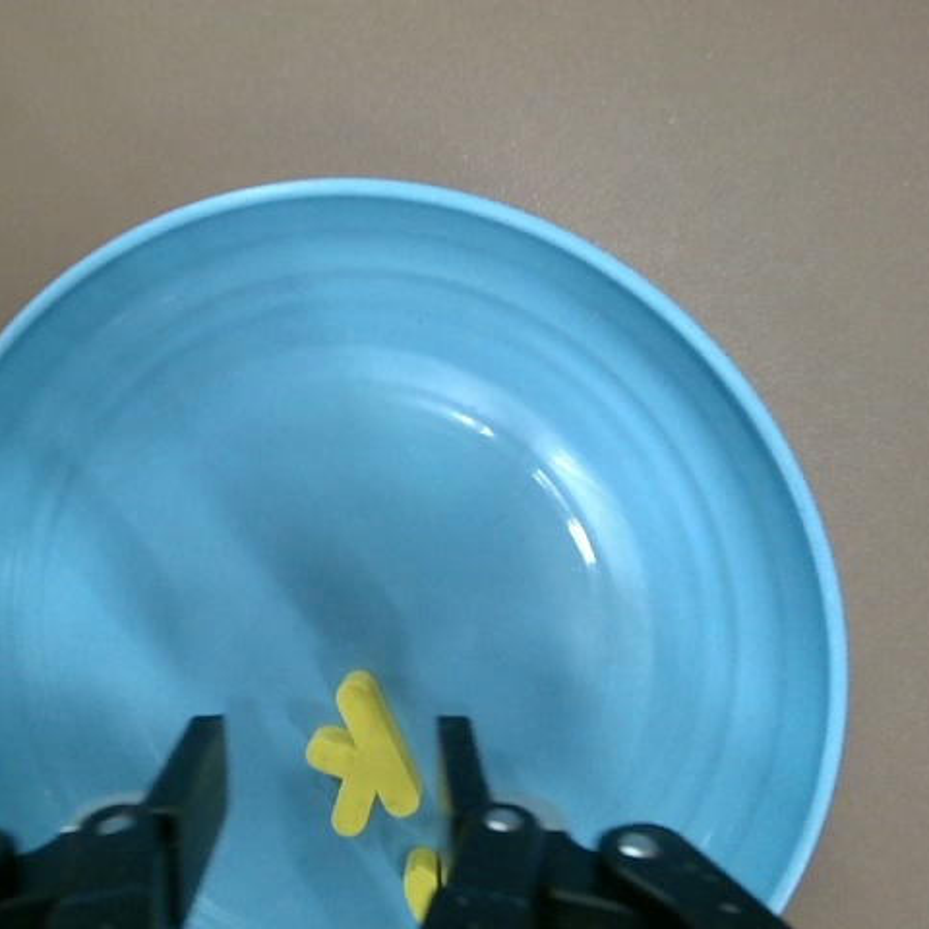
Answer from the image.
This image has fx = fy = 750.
What translation of the gripper, in its own frame, lands the fingertips on the blue plate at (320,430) (centimetres)? A rough figure will do.
Left 0 centimeters, then up 7 centimeters, then forward 1 centimeter.

